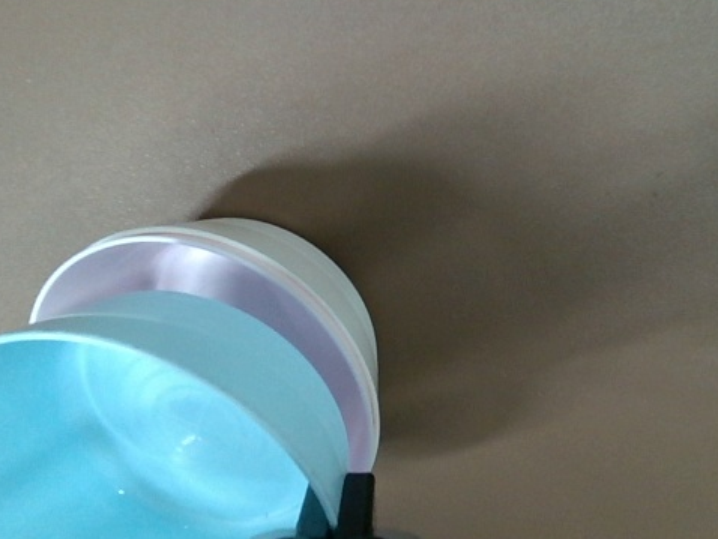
Which is nearest the camera out of the point at x=500, y=464 and the pink bowl at x=250, y=292? Tell me briefly.

Closer: the pink bowl at x=250, y=292

Does the white bowl at x=310, y=267 lie beyond 30 cm of the camera? (yes/no)

No

I wonder if the point at x=187, y=322 is further away from the camera than the blue bowl at x=108, y=455. (yes/no)

No

